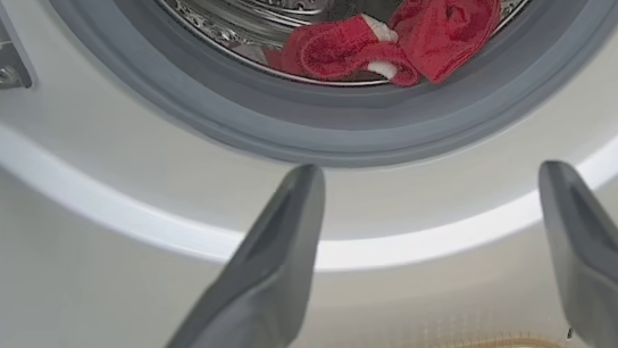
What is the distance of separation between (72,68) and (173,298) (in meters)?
0.161

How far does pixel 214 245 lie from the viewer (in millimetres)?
367

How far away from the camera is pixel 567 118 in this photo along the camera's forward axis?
1.052 ft

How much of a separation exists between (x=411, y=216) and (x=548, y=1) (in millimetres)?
163

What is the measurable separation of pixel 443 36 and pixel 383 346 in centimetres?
22.9

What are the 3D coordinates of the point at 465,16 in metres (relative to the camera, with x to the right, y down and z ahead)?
(0.102, -0.103, 0.352)

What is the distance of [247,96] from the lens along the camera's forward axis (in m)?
0.326

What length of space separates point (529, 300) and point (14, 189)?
0.332 metres

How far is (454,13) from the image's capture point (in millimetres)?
356

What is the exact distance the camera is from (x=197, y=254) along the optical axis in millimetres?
362

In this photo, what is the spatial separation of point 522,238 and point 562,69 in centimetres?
12.1

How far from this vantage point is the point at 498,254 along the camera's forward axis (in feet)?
1.209

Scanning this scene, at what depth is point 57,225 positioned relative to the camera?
0.342 metres

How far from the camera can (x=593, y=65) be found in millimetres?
295

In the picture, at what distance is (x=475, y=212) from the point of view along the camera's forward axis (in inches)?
14.41

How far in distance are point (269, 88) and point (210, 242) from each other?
0.100 meters

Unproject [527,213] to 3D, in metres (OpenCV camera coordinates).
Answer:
(0.142, 0.028, 0.356)

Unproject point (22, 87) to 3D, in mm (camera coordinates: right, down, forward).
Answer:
(-141, -44, 301)
